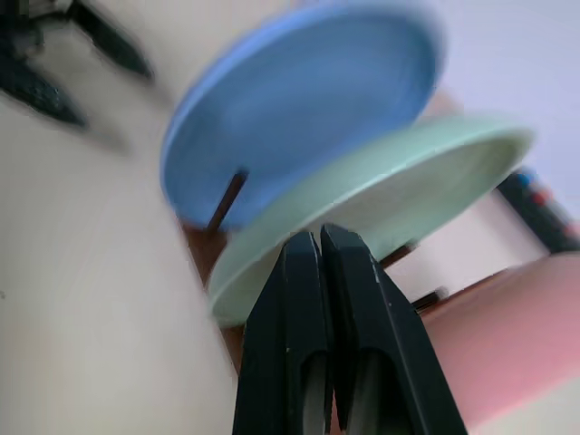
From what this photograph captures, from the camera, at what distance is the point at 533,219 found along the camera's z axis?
512 mm

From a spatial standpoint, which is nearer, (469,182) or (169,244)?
(469,182)

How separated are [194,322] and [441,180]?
0.184 meters

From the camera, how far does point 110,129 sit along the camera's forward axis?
0.979 ft

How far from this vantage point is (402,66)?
0.213 meters

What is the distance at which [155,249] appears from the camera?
0.265 m

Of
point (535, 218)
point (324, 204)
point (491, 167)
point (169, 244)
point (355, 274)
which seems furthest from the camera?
point (535, 218)

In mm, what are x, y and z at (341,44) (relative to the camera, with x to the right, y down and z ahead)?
(28, -85, 174)

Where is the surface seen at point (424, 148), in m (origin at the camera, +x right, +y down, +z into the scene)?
(0.045, -0.022, 0.114)

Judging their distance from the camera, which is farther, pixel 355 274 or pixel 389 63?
pixel 389 63

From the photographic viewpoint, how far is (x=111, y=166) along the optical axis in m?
0.284

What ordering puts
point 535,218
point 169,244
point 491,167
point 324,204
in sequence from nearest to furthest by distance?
point 324,204
point 491,167
point 169,244
point 535,218

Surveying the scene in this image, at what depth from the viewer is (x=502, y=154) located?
0.550 ft

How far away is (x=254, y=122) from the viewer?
0.206 meters

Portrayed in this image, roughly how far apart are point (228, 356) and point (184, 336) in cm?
3.4

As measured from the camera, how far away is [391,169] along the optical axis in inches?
4.34

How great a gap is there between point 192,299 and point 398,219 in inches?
6.03

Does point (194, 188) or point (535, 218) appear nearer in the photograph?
point (194, 188)

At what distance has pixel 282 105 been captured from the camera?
0.203 m

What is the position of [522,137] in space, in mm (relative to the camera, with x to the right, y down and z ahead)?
(106, -36, 157)

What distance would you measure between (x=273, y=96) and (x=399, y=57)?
0.078m

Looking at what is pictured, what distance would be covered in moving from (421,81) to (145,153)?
0.222 meters

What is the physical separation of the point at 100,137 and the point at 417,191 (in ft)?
0.818
